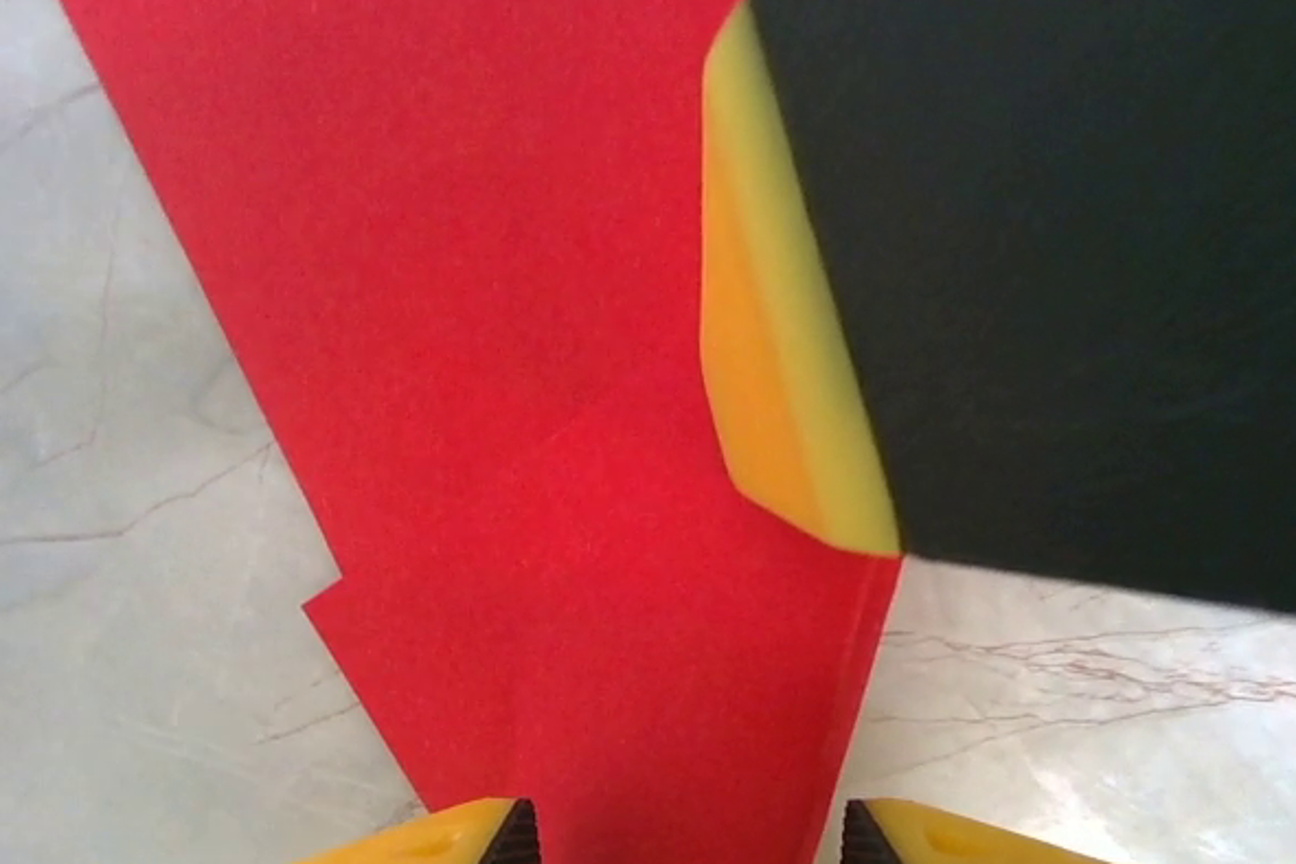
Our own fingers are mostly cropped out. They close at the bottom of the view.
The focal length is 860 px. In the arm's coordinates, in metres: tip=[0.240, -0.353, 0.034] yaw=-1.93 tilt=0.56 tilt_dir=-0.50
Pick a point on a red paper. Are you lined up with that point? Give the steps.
Red paper: at (428, 196)
Where the gripper would land: (678, 810)
Gap right in the image ≈ -0.032 m
Gap up in the image ≈ 0.078 m
Image right, in the arm's axes = (cos(yaw), sin(yaw)) = (cos(-1.93), sin(-1.93)) = (-0.352, -0.936)
Image up, in the arm's axes = (-sin(yaw), cos(yaw)) = (0.936, -0.352)
Move = gap right × image right + gap up × image up = -0.032 × (-0.352, -0.936) + 0.078 × (0.936, -0.352) = (0.084, 0.002) m
Target = tip + move = (0.240, -0.353) + (0.084, 0.002) = (0.324, -0.351) m
Distance to move = √(0.084² + 0.002²) = 0.084 m
Lined up (within 0.02 m)? 0.084 ≥ 0.02, so no
